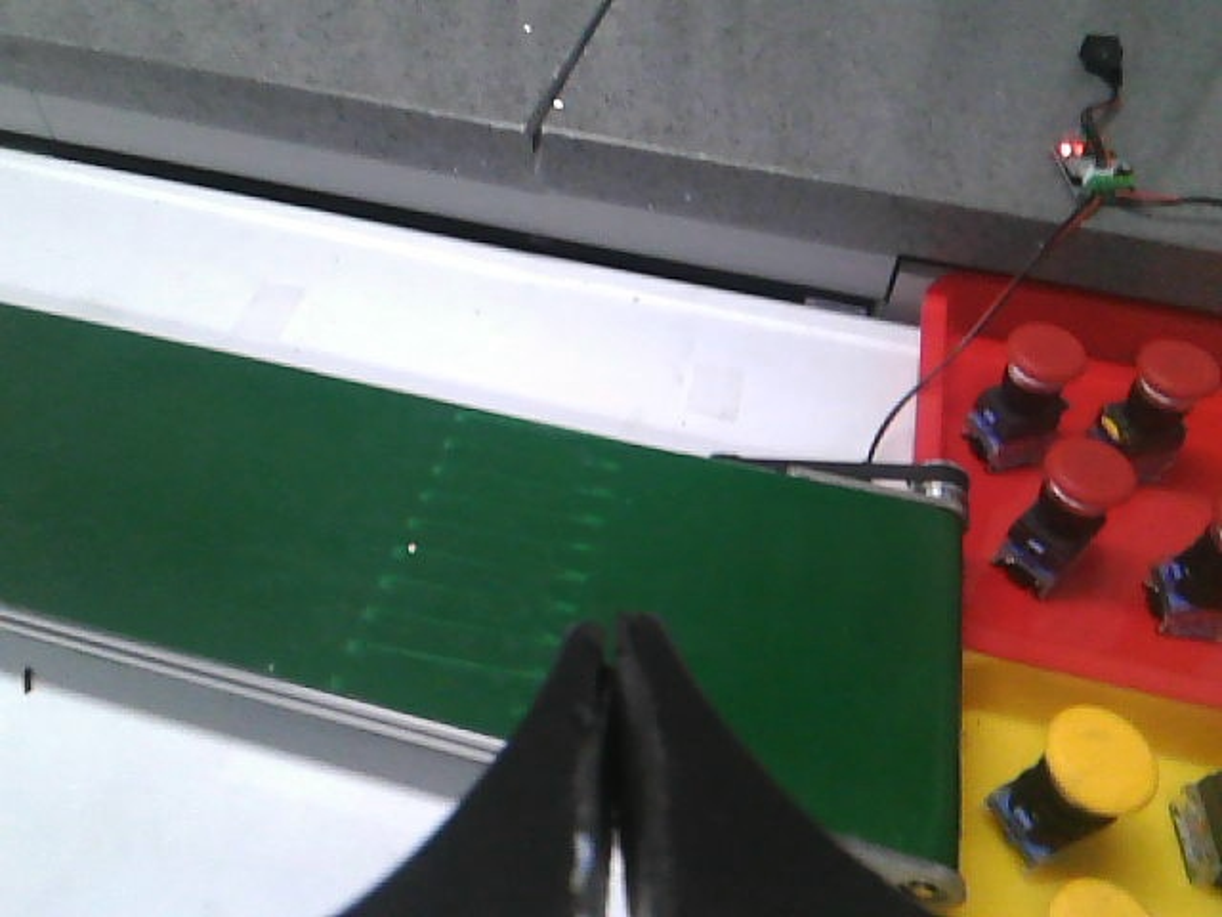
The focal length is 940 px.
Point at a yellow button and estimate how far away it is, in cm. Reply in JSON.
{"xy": [1100, 763], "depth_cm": 33.2}
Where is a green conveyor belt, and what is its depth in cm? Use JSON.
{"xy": [388, 549], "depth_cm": 39.0}
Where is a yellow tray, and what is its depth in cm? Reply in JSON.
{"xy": [1012, 698], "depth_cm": 41.7}
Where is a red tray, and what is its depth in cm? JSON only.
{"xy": [1093, 629], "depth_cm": 45.0}
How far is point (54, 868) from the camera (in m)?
0.372
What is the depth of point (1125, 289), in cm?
51.9
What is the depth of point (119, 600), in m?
0.370
